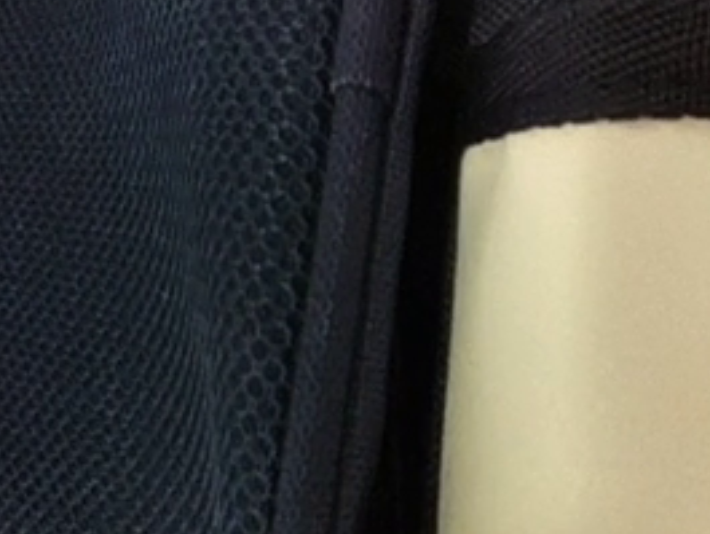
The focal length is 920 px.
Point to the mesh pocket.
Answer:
(84, 331)

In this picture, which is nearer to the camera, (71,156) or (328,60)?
(328,60)

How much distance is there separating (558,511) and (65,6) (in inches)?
3.33

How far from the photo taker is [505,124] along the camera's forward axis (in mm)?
76

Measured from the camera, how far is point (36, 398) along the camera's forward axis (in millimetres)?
102

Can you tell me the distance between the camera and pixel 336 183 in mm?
79

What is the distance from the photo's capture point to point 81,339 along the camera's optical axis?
0.099 m

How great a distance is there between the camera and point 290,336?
0.079 m

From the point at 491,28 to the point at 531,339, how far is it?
1.13 inches

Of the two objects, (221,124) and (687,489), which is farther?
(221,124)

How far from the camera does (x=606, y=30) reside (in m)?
0.071

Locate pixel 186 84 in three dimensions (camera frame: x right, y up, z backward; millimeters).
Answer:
(-17, 19, -92)

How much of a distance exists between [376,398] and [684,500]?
0.027 m

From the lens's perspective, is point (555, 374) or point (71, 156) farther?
point (71, 156)

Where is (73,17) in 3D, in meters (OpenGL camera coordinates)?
(-0.035, 0.032, -0.109)

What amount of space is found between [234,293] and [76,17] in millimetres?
49

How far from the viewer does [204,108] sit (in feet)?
0.292

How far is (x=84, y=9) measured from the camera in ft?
0.355
